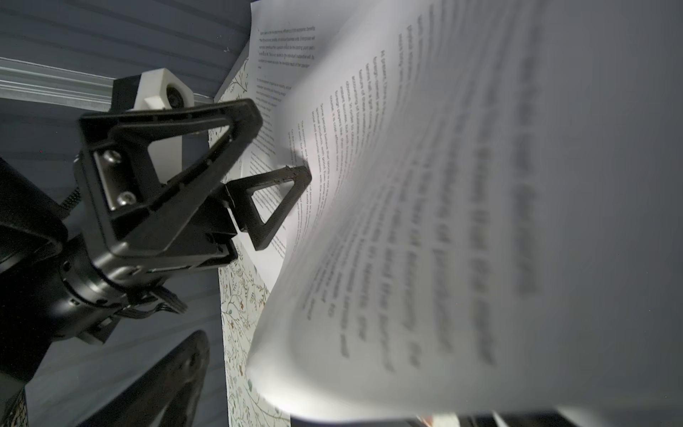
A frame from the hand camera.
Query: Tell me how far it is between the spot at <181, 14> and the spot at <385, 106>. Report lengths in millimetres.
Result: approx. 318 mm
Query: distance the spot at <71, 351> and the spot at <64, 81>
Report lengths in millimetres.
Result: approx. 441 mm
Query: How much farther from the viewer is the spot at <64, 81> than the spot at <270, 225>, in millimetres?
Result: approx. 194 mm
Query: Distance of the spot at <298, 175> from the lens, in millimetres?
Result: approx. 208 mm
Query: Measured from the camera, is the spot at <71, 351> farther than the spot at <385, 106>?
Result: yep
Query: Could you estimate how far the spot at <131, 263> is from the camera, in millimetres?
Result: approx. 106 mm
